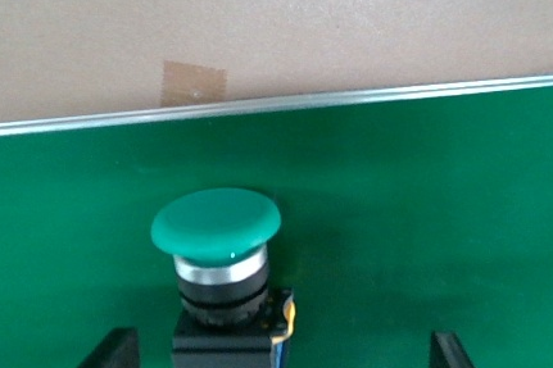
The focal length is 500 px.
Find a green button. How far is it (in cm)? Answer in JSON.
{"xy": [213, 228], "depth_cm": 14.9}
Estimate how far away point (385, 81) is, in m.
0.226
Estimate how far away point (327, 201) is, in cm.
16.6
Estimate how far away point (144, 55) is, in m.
0.226
